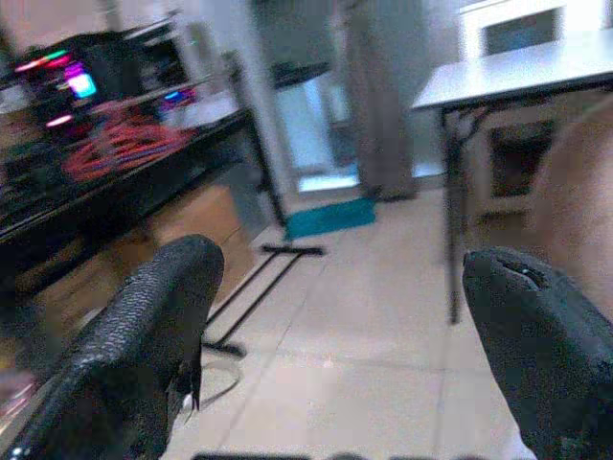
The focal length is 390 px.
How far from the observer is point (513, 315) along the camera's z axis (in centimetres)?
7.9

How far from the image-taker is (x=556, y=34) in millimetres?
1249

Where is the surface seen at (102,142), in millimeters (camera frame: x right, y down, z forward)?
(-575, -236, 1066)

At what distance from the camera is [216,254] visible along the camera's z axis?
0.106 metres

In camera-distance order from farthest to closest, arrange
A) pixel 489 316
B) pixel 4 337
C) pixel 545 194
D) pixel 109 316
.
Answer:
pixel 4 337 → pixel 545 194 → pixel 489 316 → pixel 109 316

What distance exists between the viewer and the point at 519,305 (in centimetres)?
7.7

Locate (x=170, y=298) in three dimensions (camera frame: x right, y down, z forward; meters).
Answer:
(-0.026, 0.013, 0.071)

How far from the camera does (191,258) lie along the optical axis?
0.087 metres

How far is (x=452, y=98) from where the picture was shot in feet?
3.061

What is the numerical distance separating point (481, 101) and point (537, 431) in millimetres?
956

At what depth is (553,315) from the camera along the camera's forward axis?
0.069m

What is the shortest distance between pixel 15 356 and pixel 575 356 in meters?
1.218

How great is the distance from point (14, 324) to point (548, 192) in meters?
1.184

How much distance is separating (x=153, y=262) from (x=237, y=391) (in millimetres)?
1225

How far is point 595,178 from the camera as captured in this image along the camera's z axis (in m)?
0.618

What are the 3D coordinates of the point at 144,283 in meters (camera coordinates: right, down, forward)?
(-0.032, 0.011, 0.075)

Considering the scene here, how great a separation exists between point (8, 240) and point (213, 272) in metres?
1.085

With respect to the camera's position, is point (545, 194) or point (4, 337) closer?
point (545, 194)

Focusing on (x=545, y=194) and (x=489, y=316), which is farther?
(x=545, y=194)

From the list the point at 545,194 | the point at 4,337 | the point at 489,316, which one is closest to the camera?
the point at 489,316

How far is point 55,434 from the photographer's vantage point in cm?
6.6

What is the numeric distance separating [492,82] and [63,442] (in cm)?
109.5
